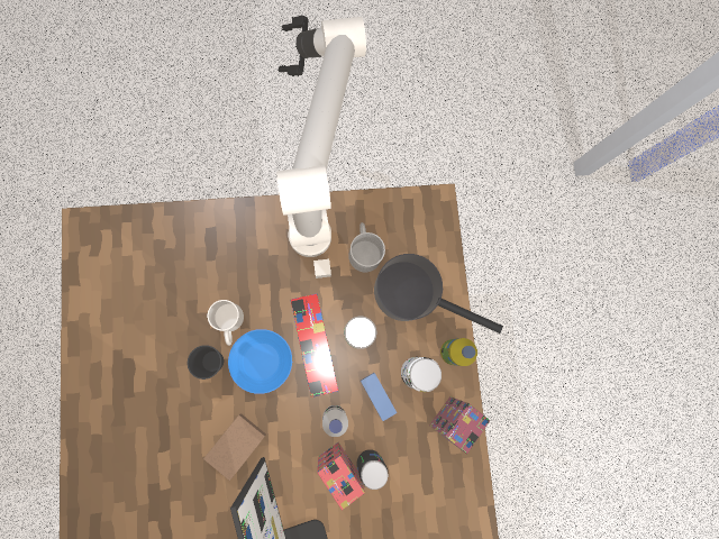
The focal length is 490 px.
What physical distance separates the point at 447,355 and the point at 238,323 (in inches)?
21.17

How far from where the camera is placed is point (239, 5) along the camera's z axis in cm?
225.6

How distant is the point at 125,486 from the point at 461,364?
88.1cm

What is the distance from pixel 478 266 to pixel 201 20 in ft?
5.453

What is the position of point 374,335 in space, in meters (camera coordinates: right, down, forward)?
(0.040, 0.171, 1.282)

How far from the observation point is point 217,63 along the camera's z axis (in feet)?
7.224

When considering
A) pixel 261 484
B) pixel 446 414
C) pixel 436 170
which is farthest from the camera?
pixel 436 170

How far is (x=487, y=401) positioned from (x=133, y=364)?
1.383 m

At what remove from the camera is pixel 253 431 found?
1.224m

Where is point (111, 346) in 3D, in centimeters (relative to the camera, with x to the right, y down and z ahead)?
(-63.8, 19.8, 126.7)

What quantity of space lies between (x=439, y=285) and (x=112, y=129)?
1.656m

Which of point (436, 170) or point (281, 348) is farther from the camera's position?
point (436, 170)

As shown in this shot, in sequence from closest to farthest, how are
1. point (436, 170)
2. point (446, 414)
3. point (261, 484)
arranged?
point (261, 484), point (446, 414), point (436, 170)

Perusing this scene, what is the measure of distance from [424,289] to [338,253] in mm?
253

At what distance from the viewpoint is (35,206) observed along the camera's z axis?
204.3cm

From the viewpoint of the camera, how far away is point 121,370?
1.259 meters

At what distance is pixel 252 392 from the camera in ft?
4.093

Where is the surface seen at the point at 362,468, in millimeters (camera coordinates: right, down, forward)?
(7, 462, 1140)

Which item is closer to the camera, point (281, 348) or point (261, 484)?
point (261, 484)

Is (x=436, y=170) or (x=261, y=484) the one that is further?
(x=436, y=170)

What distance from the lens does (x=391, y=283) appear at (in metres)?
1.339

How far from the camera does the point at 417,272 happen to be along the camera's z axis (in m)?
1.349

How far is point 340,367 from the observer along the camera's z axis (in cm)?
129.7
